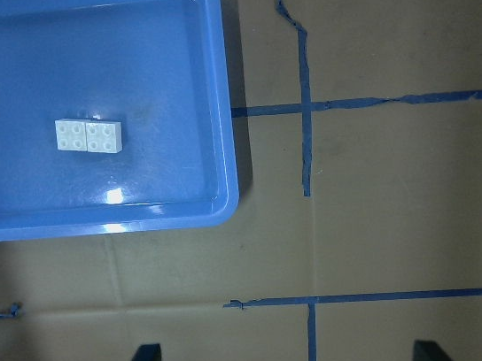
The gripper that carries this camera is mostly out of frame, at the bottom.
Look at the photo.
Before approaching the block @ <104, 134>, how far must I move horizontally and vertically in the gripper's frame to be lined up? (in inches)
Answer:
7.0in to the left / 4.2in up
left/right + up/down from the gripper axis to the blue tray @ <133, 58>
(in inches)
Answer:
5.6in to the left / 7.3in up
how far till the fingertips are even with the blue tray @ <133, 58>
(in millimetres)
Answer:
297mm
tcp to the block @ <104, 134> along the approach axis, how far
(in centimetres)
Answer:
29.8cm
